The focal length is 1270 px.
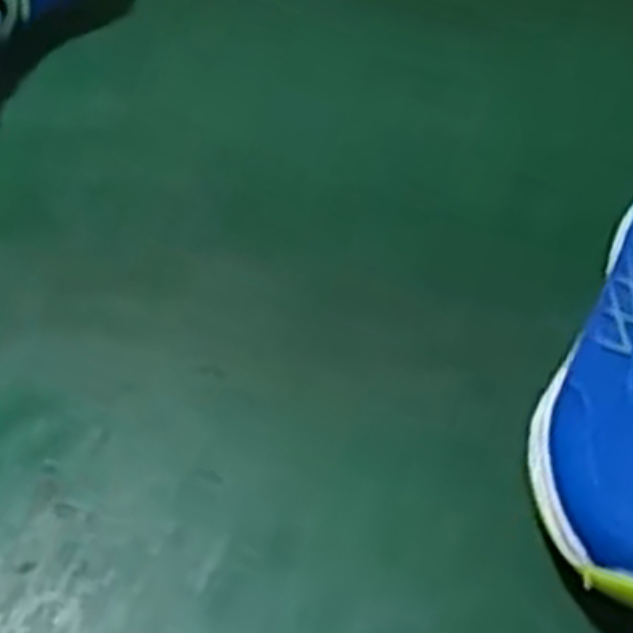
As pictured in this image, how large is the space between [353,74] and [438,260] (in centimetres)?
10.9

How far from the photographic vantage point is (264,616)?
0.39 m

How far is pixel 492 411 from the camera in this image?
44.1 centimetres

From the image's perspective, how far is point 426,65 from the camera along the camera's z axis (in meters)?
0.56

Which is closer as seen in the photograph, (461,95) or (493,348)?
(493,348)

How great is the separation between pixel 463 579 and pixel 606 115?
0.741ft

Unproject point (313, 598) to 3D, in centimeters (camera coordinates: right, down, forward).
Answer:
(-0.1, 8.5, 39.8)

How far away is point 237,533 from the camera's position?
40.9 centimetres

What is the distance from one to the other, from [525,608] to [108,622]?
125 mm

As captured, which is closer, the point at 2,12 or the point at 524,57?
the point at 2,12

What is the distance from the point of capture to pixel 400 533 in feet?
1.35

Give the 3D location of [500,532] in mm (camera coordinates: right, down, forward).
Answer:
(57, 67, 412)

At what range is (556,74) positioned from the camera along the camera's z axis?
1.826 feet

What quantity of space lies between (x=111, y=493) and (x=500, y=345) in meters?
0.15

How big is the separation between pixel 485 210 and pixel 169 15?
0.571ft

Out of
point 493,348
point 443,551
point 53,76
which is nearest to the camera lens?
point 443,551

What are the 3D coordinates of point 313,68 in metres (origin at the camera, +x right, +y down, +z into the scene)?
(-0.001, -0.108, 0.546)

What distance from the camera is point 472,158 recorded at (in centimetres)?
51.7

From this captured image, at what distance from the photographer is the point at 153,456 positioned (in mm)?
421

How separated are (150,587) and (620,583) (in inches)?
5.46

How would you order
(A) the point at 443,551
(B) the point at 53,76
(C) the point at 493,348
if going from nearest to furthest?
(A) the point at 443,551
(C) the point at 493,348
(B) the point at 53,76

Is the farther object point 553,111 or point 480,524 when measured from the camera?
point 553,111

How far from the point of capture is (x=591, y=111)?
538mm
